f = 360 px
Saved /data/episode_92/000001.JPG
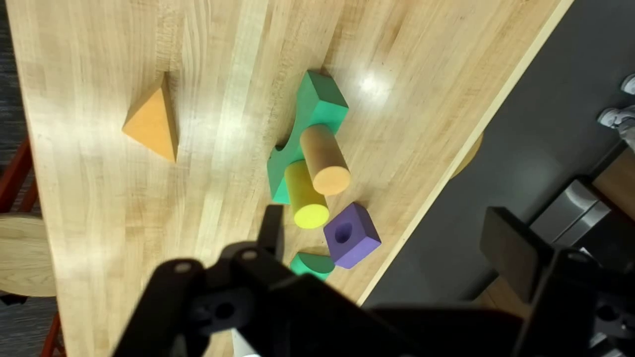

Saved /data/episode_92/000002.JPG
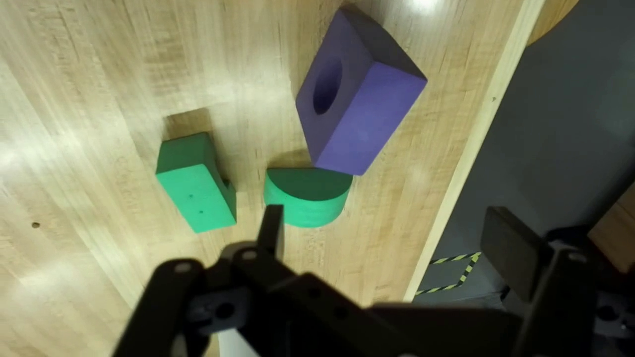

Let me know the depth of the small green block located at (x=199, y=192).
approx. 277mm

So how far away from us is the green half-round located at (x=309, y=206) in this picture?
approx. 305mm

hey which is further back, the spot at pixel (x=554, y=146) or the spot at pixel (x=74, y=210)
the spot at pixel (x=554, y=146)

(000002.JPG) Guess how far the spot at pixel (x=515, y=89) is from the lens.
approx. 1573mm

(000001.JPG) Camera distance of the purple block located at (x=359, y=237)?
approx. 559mm

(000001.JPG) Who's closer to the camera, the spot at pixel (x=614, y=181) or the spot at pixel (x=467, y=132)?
the spot at pixel (x=467, y=132)

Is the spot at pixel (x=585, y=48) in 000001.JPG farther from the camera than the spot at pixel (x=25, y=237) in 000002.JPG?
yes

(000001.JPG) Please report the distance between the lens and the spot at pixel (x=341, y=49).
approx. 434mm

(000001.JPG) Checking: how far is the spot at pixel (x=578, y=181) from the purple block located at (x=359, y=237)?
approx. 2279mm

